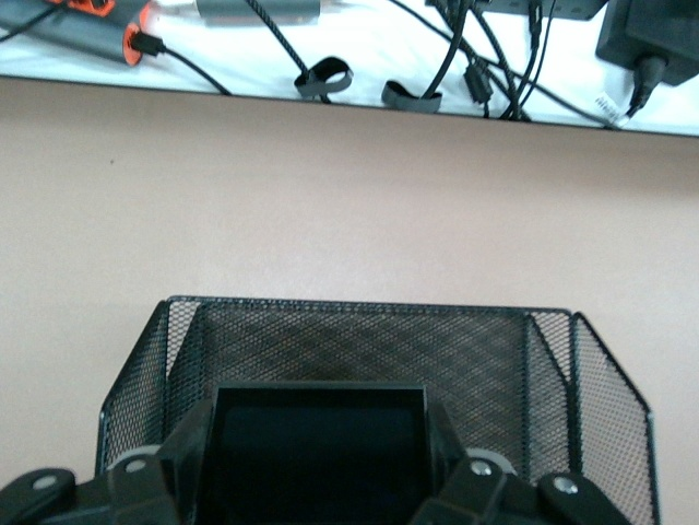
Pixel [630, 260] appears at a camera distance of 13.5 in.
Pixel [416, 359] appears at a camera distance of 12.3 in.
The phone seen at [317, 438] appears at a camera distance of 5.3 in.
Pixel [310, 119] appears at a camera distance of 13.0 in.
